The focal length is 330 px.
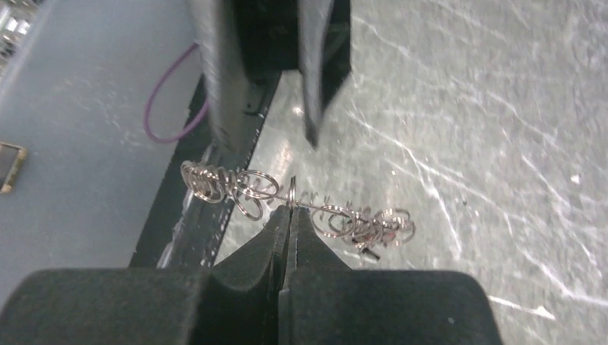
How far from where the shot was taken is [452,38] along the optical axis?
50.1 centimetres

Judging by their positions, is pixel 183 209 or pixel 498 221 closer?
pixel 498 221

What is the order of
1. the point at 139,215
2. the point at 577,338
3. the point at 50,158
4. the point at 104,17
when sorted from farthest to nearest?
1. the point at 104,17
2. the point at 50,158
3. the point at 139,215
4. the point at 577,338

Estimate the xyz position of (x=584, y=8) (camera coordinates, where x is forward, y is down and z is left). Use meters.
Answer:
(0.486, -0.245, -0.421)

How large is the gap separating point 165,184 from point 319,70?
42.3cm

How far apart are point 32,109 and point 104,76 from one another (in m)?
0.141

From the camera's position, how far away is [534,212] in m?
0.423

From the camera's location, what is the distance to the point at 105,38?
0.583 metres

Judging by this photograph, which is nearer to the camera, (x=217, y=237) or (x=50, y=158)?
(x=217, y=237)

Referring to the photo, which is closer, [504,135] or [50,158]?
[504,135]

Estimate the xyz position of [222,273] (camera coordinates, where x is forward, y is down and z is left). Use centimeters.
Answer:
(7.5, 2.3, 1.9)

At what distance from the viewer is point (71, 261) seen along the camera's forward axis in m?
0.482

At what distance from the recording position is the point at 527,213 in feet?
1.392

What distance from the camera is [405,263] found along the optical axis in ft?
1.403

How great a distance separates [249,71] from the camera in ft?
0.629

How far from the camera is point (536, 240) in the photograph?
415 mm

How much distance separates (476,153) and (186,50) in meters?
0.481

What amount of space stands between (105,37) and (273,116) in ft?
1.167

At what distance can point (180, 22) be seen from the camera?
22.40 inches

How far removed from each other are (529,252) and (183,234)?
0.464 metres

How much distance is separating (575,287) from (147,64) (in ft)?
2.294

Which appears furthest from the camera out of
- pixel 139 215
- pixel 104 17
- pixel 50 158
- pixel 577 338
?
pixel 104 17

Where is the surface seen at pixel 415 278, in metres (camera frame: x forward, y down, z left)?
(0.033, 0.011, -0.011)
